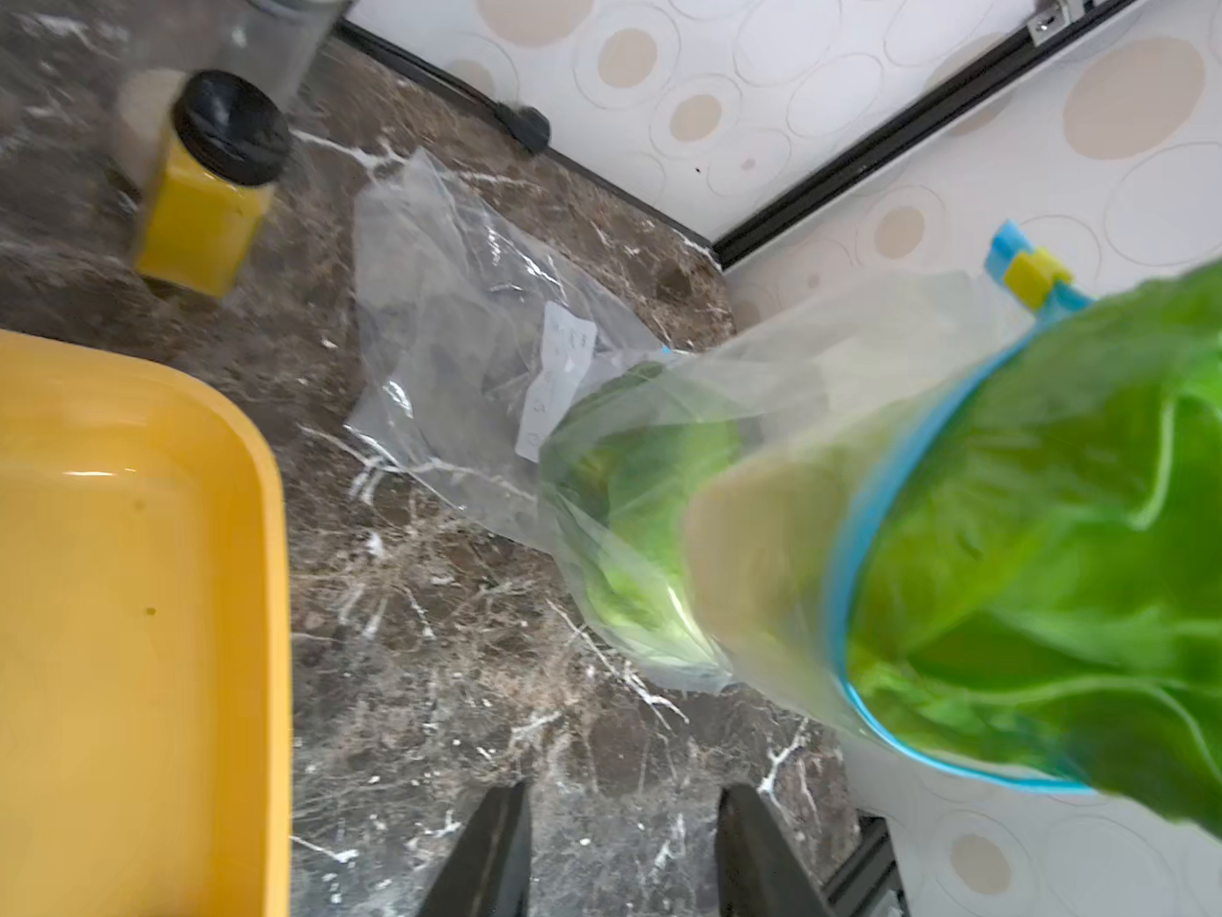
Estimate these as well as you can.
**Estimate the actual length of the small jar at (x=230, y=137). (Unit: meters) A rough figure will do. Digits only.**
0.10

